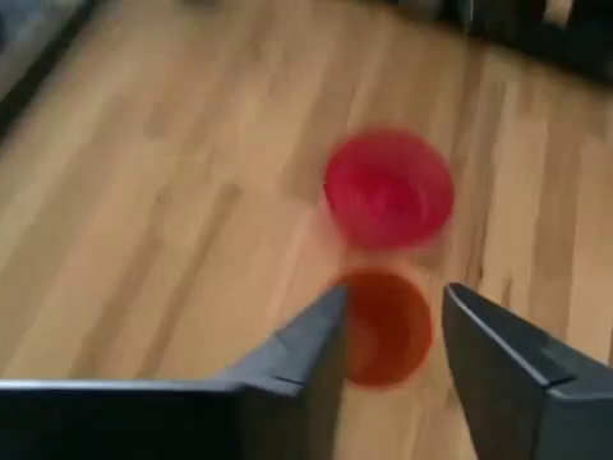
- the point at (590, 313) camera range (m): 0.368
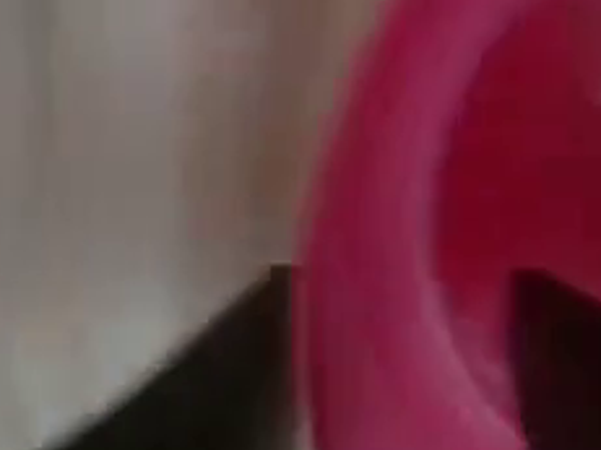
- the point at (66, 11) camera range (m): 0.121
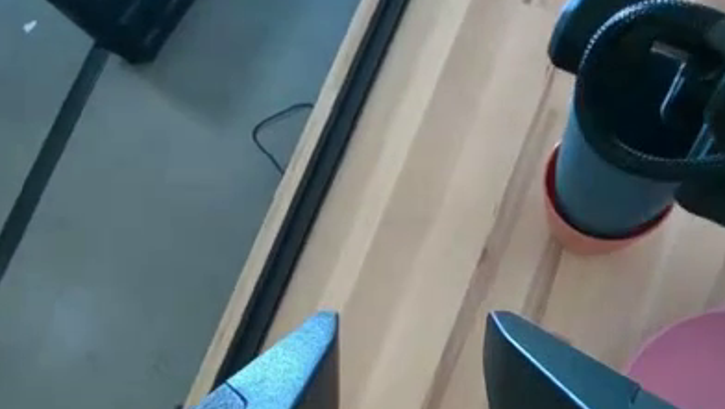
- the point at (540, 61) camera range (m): 0.511
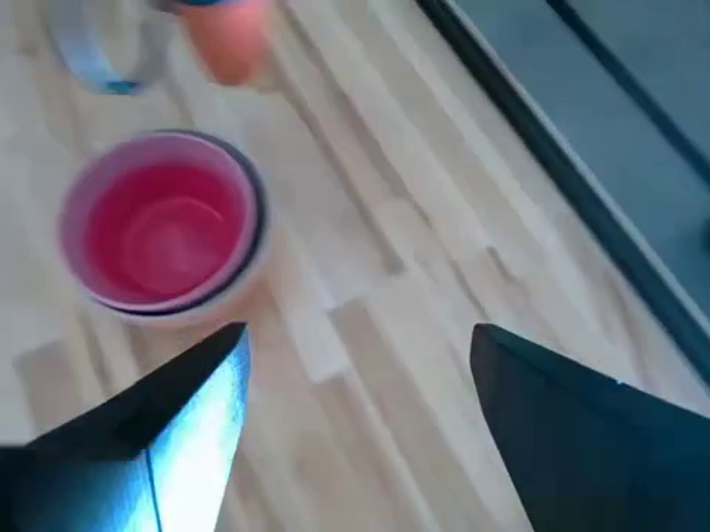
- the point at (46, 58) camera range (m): 0.504
